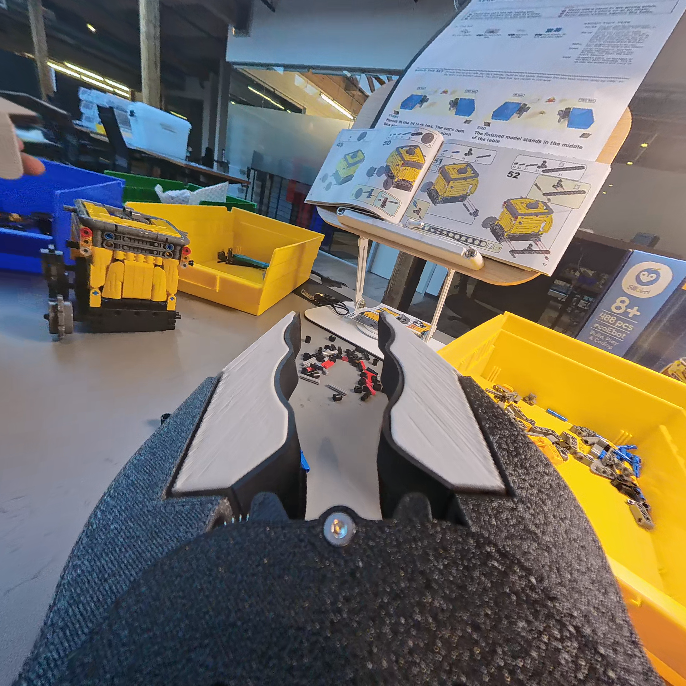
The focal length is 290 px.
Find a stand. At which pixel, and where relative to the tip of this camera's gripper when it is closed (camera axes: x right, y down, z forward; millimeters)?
(516,273), offset (194, -63, 168)

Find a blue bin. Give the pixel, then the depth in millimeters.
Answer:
[37, 193], 512 millimeters

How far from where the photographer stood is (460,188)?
35.4 cm

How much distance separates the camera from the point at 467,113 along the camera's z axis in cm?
37.3

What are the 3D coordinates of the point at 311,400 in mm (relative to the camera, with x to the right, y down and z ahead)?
(-32, 57, 284)

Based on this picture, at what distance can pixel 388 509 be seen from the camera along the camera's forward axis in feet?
0.63

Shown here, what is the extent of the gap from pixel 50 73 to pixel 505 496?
781.7 centimetres

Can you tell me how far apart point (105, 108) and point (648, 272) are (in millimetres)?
3900

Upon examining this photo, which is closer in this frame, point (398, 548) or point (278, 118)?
point (398, 548)

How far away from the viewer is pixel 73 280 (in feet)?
0.96

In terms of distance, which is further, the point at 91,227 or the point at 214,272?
the point at 214,272

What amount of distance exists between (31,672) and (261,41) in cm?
667.0

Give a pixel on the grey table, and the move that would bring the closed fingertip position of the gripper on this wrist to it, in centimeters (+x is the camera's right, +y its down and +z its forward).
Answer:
(93,408), offset (-18.3, 6.2, 5.8)

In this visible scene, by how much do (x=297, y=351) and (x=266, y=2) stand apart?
6.39 m

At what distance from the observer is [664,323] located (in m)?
0.36

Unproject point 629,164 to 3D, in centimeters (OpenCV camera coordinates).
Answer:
(280.8, -174.9, 282.6)

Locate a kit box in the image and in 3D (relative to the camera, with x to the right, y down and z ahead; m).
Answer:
(631,297), at (0.382, -0.061, 0.382)

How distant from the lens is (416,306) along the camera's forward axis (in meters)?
3.27

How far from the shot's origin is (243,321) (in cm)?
39.6

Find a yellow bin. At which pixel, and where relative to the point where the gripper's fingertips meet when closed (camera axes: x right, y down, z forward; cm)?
(556, 389), offset (28.4, 7.7, 22.9)

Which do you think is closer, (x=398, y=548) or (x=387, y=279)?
(x=398, y=548)

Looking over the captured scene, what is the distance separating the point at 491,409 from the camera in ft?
0.27
